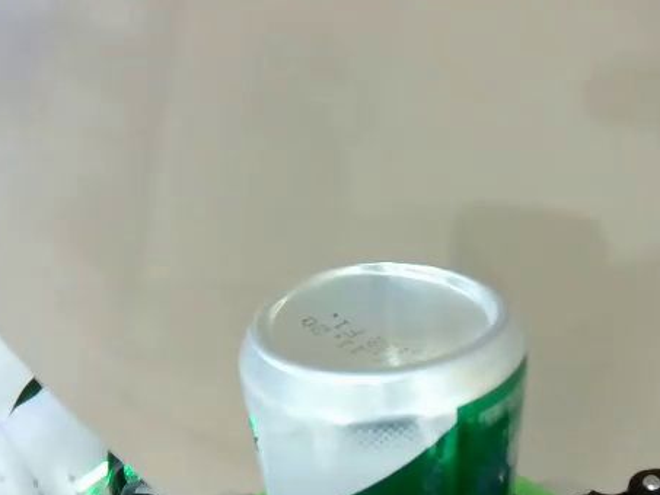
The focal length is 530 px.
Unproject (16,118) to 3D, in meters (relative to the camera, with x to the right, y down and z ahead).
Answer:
(-0.232, -0.098, 0.334)

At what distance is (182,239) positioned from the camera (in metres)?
0.261

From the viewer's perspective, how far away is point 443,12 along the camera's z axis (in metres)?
0.170

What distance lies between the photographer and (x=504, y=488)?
8.6 cm

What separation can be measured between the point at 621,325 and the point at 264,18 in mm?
185

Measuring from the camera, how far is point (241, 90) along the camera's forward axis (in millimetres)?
222

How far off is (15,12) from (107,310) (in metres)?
0.236

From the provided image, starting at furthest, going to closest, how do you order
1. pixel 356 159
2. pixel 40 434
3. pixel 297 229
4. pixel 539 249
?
1. pixel 40 434
2. pixel 297 229
3. pixel 356 159
4. pixel 539 249

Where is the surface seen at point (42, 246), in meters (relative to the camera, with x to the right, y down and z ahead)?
(-0.209, -0.003, 0.343)

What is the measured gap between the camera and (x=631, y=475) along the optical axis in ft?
0.546

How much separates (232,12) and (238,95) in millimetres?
39

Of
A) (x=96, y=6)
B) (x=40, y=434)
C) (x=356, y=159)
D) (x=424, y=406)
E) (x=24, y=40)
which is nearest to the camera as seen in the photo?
(x=424, y=406)

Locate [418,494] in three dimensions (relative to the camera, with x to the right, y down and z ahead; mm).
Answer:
(14, 39, 75)

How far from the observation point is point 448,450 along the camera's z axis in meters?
0.074

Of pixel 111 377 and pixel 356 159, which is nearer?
pixel 356 159

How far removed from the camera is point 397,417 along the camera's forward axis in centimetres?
7.2

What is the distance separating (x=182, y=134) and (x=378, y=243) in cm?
11.3

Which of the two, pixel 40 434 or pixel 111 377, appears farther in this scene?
pixel 40 434

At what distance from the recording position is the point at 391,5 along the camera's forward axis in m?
0.179

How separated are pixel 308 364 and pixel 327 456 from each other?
0.015m

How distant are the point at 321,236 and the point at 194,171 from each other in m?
0.076

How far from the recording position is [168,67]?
0.242 metres

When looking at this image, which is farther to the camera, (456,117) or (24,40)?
(24,40)
